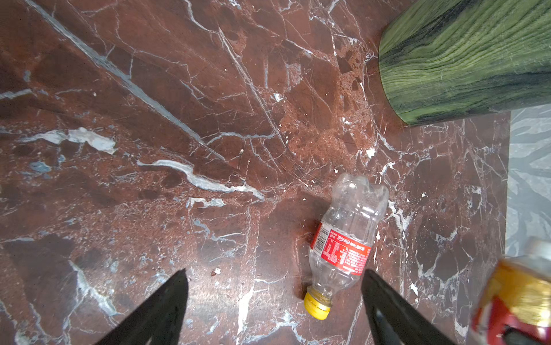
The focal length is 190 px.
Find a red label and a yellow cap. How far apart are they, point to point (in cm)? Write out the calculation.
Red label: pixel (343, 252), depth ≈ 20.5 cm
Yellow cap: pixel (318, 310), depth ≈ 21.7 cm
Gap in the image plane ≈ 7.0 cm
Depth gap = 21.7 - 20.5 = 1.2 cm
Total distance = √(gap in the image plane² + depth gap²) = √(7.0² + 1.2²) = 7.1 cm
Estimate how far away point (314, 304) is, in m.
0.218
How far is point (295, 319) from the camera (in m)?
0.235
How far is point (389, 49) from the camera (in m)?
0.304
